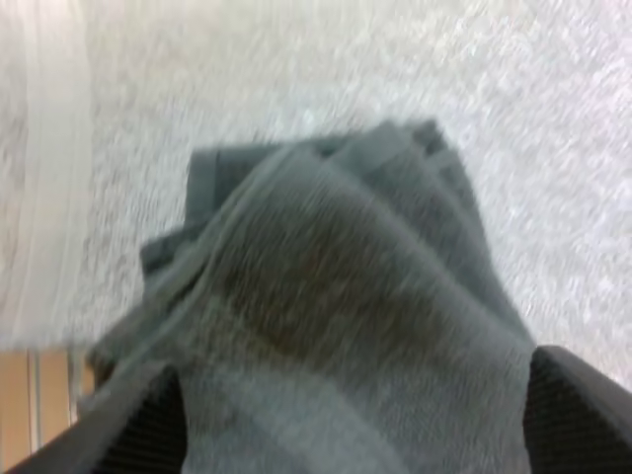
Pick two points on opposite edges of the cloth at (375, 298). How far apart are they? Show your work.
Real span ≈ 14.9 cm
Endpoints: (143, 298), (508, 298)
Span in the image = 508 − 143 = 365 px
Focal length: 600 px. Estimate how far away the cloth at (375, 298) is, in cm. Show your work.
Distance from the camera = focal length × real span ÷ span in the image = 600 × 14.9 ÷ 365 = 24.5 cm
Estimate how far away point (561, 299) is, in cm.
28.0
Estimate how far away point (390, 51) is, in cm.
28.8
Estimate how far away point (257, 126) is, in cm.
29.3
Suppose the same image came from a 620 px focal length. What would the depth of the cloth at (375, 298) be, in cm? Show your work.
Distance from the camera = focal length × real span ÷ span in the image = 620 × 14.9 ÷ 365 = 25.3 cm
